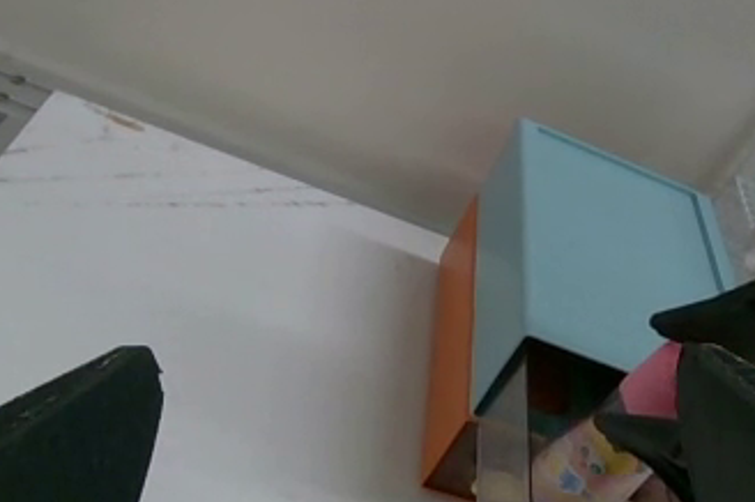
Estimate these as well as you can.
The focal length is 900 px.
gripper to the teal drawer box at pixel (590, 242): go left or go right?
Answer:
Right.
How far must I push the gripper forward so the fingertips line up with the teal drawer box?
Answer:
11.2 in.
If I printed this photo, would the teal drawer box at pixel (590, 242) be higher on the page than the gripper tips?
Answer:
Yes.
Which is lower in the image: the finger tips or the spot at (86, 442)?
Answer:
The spot at (86, 442).
